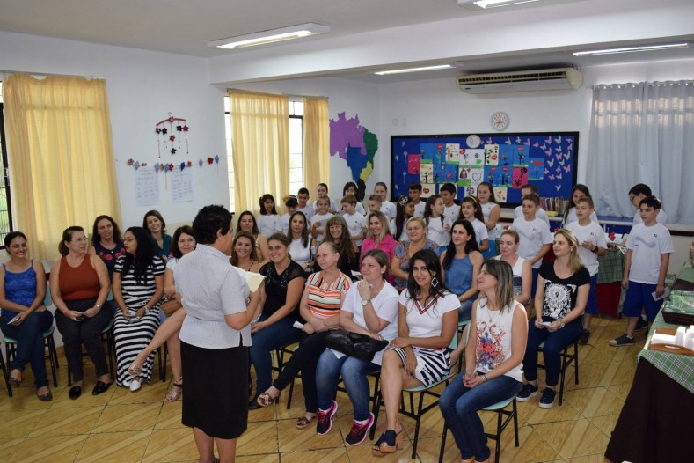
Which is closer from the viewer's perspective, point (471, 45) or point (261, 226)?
point (471, 45)

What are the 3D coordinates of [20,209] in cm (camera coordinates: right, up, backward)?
(-294, 19, -489)

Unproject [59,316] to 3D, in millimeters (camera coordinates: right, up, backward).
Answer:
(-2362, -697, -4465)

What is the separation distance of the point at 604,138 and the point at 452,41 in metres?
3.87

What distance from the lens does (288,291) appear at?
400 cm

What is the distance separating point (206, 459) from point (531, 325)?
2.45 meters

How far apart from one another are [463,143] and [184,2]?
18.7 ft

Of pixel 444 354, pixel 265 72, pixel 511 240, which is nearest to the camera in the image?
pixel 444 354

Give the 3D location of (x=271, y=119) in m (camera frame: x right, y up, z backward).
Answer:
(-1.01, 1.50, -7.25)

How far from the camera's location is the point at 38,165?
4.99m

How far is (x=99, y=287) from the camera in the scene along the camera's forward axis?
4.59 meters

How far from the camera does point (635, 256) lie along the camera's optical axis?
4.77 meters

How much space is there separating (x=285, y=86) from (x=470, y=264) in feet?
14.1

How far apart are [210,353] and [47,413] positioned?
2207 mm

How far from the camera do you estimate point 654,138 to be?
277 inches

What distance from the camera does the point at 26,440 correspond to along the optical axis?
361 centimetres

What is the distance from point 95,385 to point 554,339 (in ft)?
11.7

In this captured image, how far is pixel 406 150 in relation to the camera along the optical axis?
9242 mm

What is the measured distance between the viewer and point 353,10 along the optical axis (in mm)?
4133

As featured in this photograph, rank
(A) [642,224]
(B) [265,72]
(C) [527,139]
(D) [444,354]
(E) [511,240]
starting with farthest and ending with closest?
(C) [527,139] → (B) [265,72] → (A) [642,224] → (E) [511,240] → (D) [444,354]

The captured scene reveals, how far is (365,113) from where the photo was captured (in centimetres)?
916

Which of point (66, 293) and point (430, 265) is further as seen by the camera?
point (66, 293)

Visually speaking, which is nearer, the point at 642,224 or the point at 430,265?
the point at 430,265
